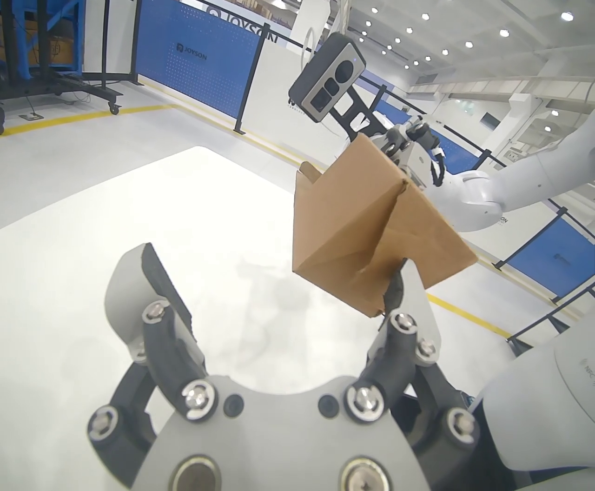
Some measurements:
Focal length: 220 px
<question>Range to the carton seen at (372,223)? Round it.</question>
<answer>12cm</answer>
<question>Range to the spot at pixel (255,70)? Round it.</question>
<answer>254cm</answer>
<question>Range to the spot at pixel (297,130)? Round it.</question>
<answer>284cm</answer>
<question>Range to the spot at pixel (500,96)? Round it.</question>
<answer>401cm</answer>
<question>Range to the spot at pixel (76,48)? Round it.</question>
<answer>190cm</answer>
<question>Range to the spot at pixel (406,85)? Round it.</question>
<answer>528cm</answer>
